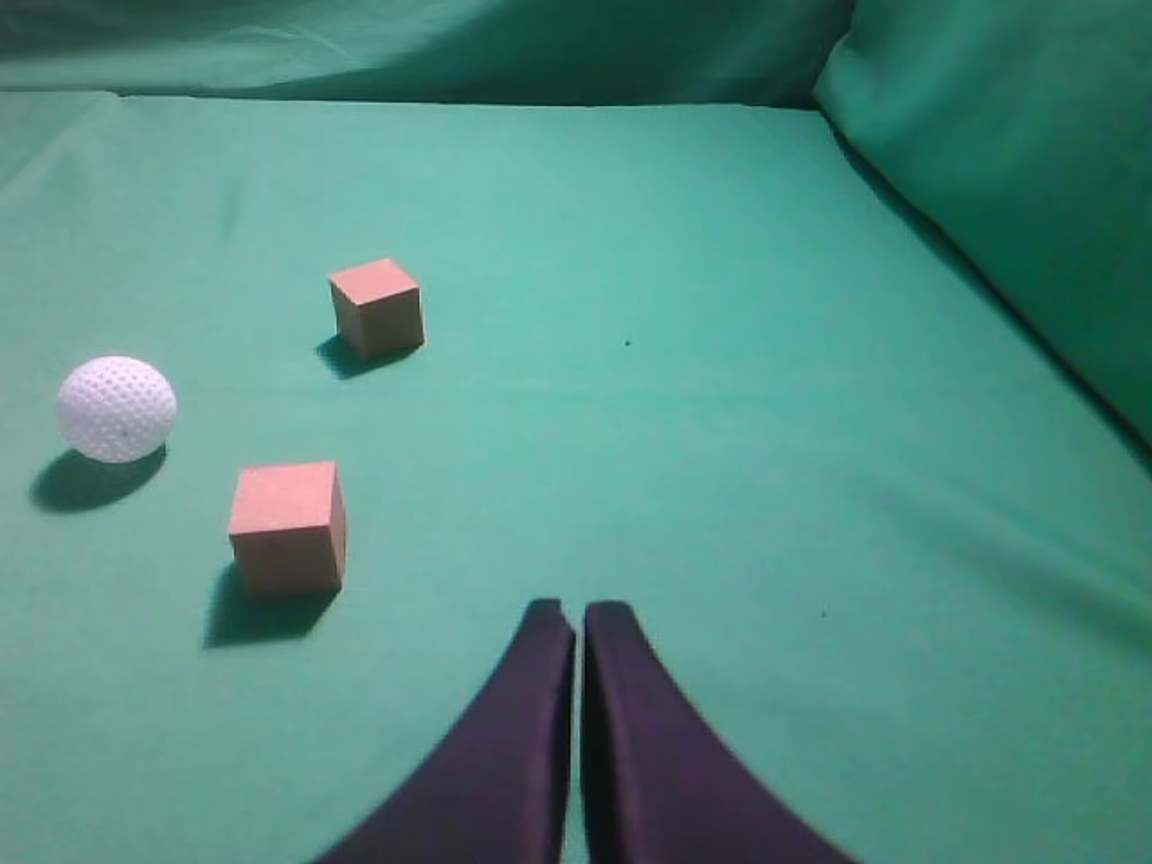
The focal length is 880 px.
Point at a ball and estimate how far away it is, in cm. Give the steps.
Position in the image: (117, 407)
Edge pixels: (117, 357), (117, 463)
Size in the image = 463 - 357 = 106 px
Actual size ≈ 3.9 cm
Depth = focal length * actual size / size in the image = 880 * 3.9 / 106 = 32.4 cm
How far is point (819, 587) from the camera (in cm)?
29.4
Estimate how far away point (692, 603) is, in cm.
28.9
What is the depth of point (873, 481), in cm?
33.5
